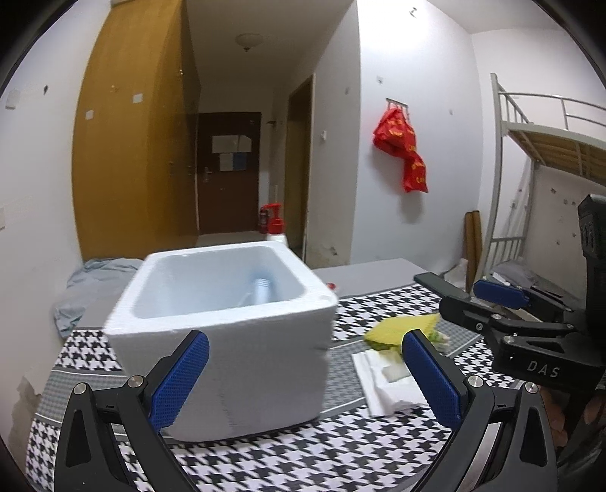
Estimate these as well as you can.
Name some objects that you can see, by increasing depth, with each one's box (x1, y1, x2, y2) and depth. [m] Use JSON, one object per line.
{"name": "white styrofoam box", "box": [105, 241, 337, 441], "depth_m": 0.150}
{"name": "white paper napkin", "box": [352, 350, 428, 416], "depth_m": 0.238}
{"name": "yellow cloth", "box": [364, 314, 440, 347], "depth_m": 0.337}
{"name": "red plastic bag", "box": [373, 103, 416, 153], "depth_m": 1.212}
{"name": "red plastic bag", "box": [402, 153, 428, 193], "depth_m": 1.408}
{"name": "brown door", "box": [197, 112, 261, 234], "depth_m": 3.385}

